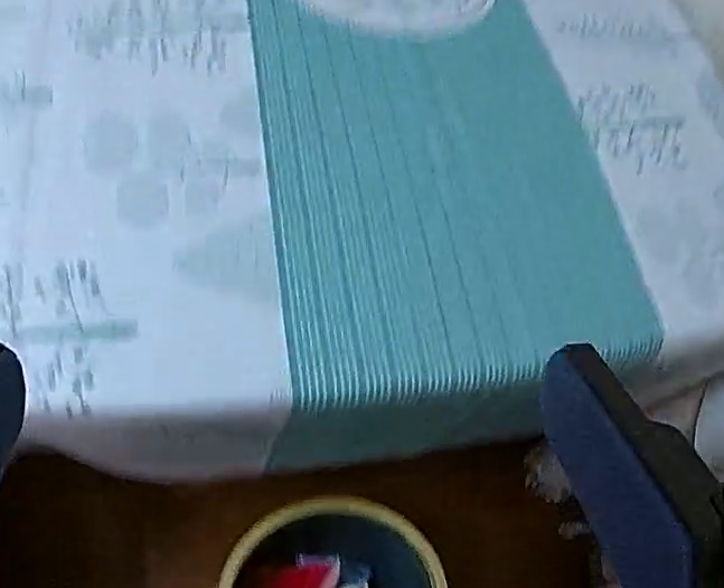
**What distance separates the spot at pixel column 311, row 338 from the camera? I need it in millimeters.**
355 millimeters

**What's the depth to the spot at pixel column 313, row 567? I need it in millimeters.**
785 millimeters

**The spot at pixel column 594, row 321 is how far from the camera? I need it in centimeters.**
39.8 centimeters

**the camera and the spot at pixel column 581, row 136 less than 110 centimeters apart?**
yep

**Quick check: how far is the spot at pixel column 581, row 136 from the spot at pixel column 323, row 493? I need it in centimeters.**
67.5 centimeters

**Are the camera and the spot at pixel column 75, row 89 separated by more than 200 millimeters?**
yep

